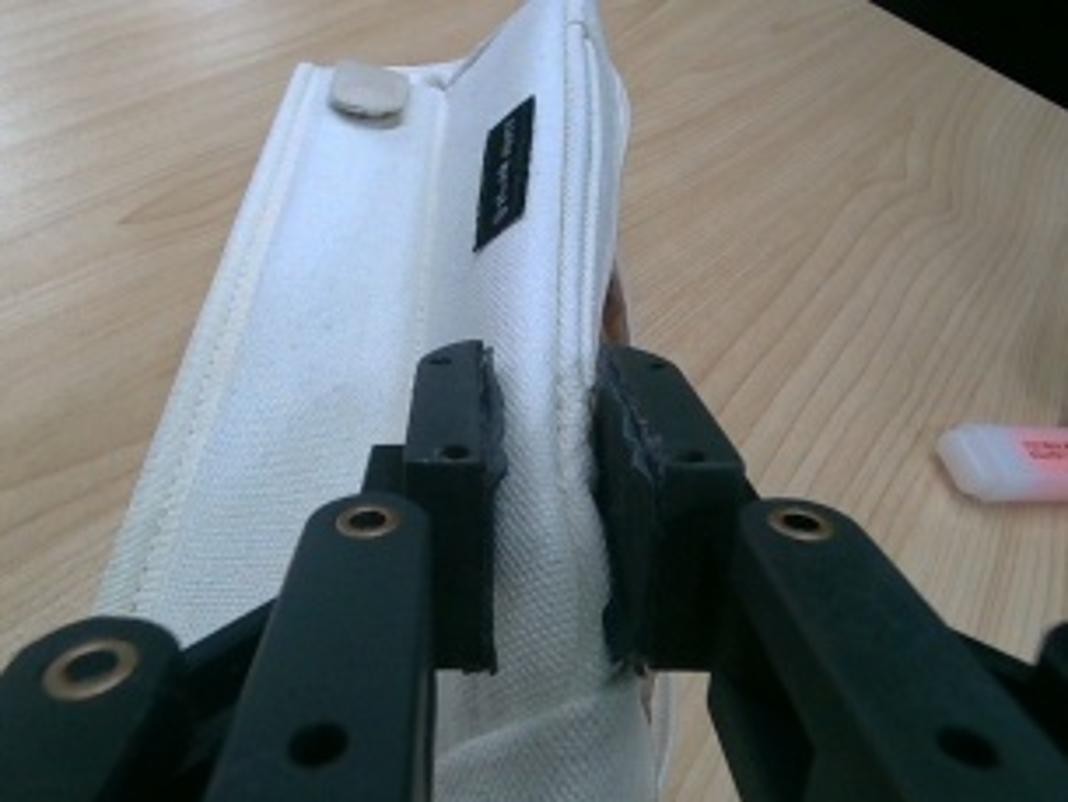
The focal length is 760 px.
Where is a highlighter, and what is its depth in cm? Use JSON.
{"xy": [1010, 464], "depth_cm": 23.2}
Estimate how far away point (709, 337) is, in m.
0.254
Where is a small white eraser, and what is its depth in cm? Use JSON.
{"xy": [372, 89], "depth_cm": 25.0}
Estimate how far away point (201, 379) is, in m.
0.189
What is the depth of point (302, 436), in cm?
18.3
